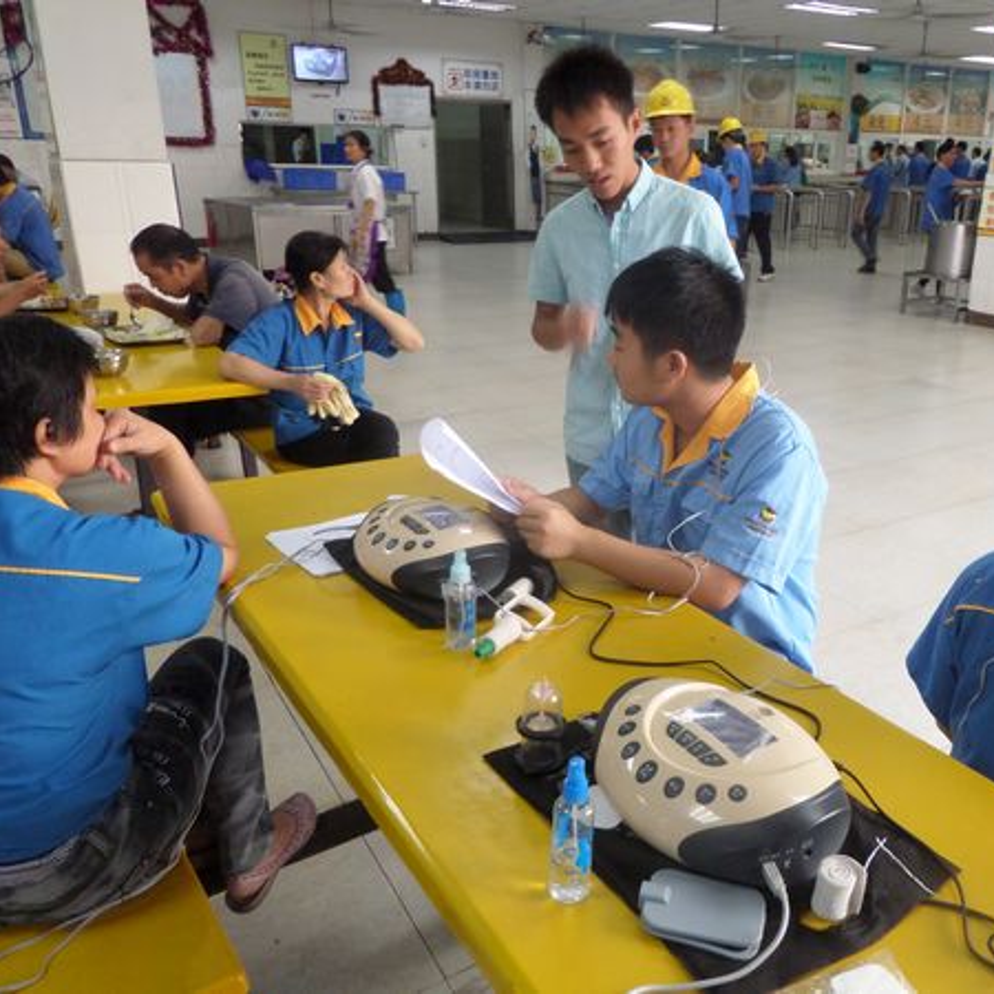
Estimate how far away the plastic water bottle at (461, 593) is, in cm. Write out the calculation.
Edge pixels: (456, 551), (464, 650)
Actual size ≈ 13.4 cm
Size in the image = √((464 − 456)² + (650 − 551)²) = 99 px
Focal length ≈ 920 px
Depth = focal length × actual size / size in the image = 920 × 13.4 / 99 = 124.5 cm
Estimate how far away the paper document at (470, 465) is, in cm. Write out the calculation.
Edge pixels: (426, 422), (514, 515)
Actual size ≈ 21.0 cm
Size in the image = √((514 − 426)² + (515 − 422)²) = 128 px
Depth = focal length × actual size / size in the image = 920 × 21.0 / 128 = 150.9 cm
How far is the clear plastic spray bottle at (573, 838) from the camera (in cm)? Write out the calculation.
Edge pixels: (575, 756), (568, 903)
Actual size ≈ 12.7 cm
Size in the image = √((575 − 568)² + (903 − 756)²) = 147 px
Depth = focal length × actual size / size in the image = 920 × 12.7 / 147 = 79.5 cm
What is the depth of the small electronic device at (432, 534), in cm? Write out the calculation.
Edge pixels: (355, 531), (509, 567)
Actual size ≈ 25.6 cm
Size in the image = √((509 − 355)² + (567 − 531)²) = 158 px
Depth = focal length × actual size / size in the image = 920 × 25.6 / 158 = 149.1 cm
